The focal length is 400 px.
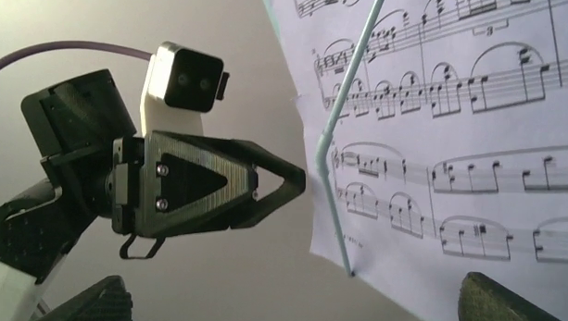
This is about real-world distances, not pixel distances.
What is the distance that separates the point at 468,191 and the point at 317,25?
0.336 ft

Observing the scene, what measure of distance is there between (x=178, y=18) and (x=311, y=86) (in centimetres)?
48.1

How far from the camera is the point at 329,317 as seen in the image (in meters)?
0.77

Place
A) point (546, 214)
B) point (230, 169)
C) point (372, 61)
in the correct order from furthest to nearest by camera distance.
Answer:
1. point (230, 169)
2. point (372, 61)
3. point (546, 214)

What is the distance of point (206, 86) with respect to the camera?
0.926 feet

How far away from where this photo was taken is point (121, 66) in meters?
0.62

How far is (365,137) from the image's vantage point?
0.557 ft

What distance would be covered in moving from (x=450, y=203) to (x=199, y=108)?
7.90 inches

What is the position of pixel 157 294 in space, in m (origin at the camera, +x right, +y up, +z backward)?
(-0.227, -0.241, -0.716)

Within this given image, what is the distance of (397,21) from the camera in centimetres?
13.7

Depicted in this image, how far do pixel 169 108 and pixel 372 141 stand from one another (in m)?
0.17

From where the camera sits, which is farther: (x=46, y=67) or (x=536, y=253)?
(x=46, y=67)

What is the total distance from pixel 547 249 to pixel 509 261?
1.2cm

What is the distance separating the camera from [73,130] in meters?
0.31

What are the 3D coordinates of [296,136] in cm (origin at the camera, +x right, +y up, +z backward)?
(2.2, 4.1, -67.6)

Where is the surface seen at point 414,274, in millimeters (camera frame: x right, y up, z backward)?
(51, -45, -155)

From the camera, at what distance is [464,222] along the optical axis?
0.13 metres

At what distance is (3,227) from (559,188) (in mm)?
362

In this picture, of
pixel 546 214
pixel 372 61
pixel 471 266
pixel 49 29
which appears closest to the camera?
pixel 546 214

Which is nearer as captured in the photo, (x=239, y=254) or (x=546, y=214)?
(x=546, y=214)

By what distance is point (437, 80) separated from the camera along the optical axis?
0.414 feet

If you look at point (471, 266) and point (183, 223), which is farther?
point (183, 223)

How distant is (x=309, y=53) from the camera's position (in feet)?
0.65
